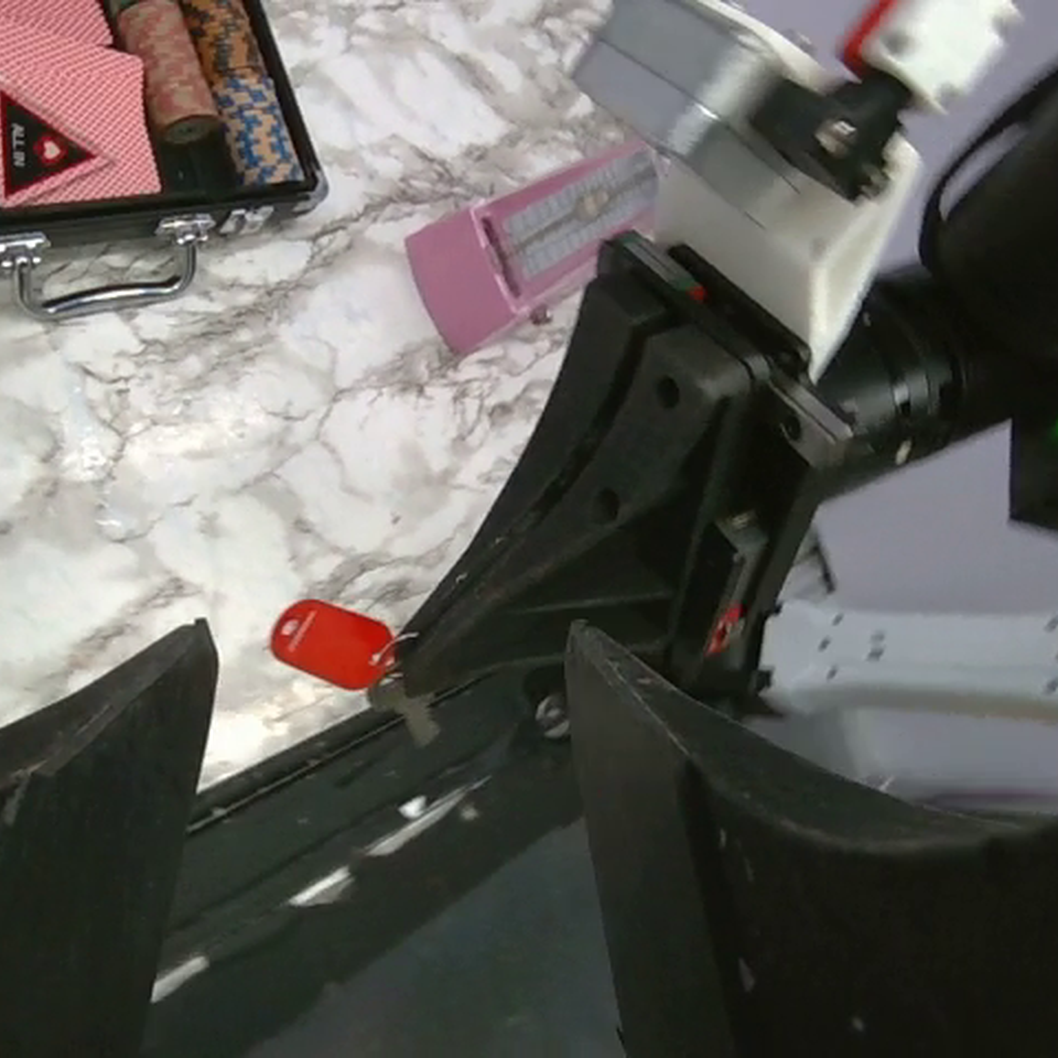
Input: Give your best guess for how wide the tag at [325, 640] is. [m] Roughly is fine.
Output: 0.02 meters wide.
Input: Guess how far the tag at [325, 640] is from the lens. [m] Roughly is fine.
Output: Looks like 0.25 meters.
